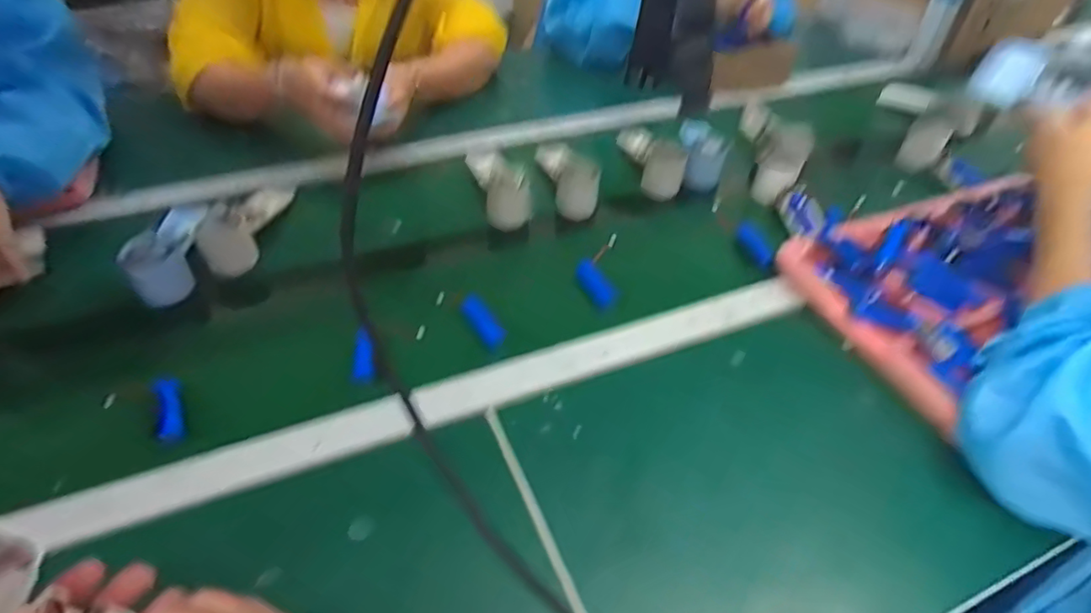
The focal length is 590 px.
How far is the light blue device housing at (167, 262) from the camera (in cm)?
65.4
